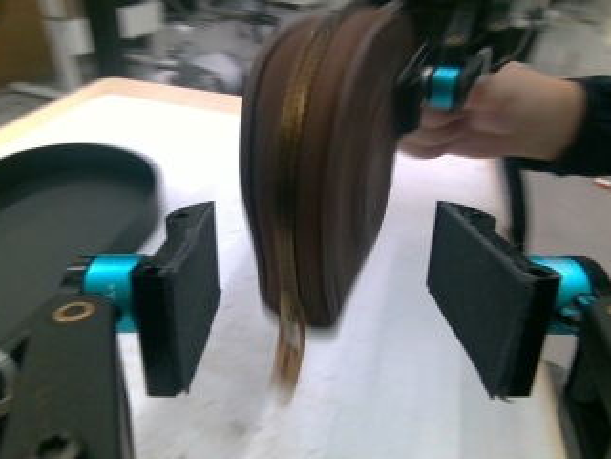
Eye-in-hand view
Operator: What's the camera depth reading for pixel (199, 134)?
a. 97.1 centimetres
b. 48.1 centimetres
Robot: b
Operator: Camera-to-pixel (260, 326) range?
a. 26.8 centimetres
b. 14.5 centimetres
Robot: a
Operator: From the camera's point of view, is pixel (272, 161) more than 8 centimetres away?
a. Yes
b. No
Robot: a
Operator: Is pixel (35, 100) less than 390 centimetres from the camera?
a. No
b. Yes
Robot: b
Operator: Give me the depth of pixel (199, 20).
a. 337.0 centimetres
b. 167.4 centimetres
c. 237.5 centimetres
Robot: a
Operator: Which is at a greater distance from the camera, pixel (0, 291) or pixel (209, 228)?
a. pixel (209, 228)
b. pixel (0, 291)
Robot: b
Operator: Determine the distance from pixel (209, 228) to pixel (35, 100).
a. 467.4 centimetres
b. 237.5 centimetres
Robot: b
